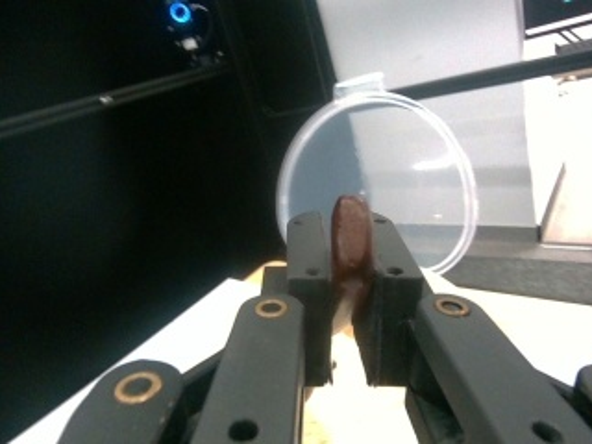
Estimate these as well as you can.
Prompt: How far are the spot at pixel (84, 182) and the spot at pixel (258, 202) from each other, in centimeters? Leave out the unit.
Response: 66.8

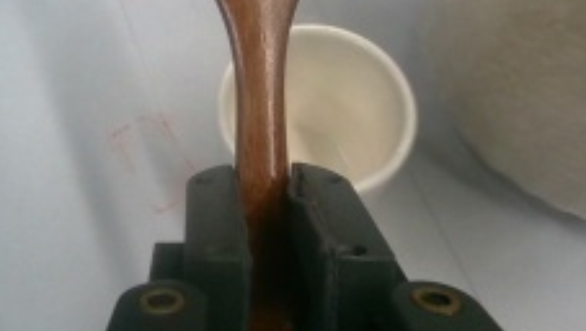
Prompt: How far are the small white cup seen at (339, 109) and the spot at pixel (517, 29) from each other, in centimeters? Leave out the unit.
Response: 6.7

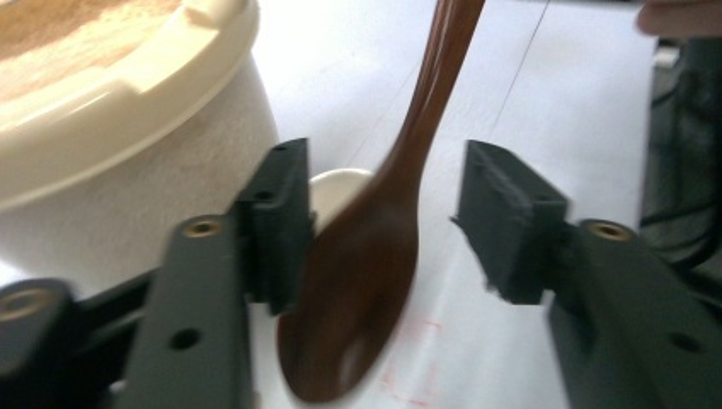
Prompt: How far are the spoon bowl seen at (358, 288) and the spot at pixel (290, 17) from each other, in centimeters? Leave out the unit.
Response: 42.7

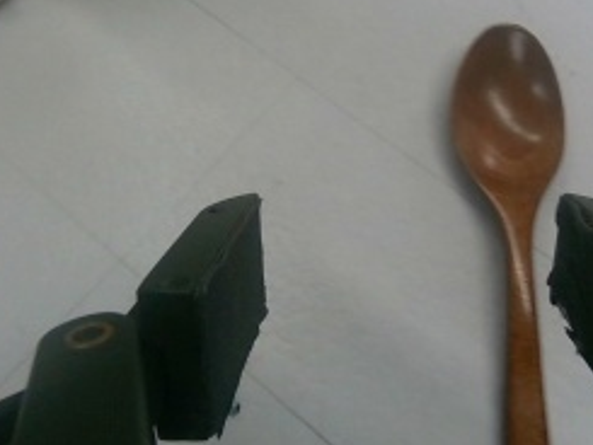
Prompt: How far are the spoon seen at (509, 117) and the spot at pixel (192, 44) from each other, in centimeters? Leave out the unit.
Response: 12.4

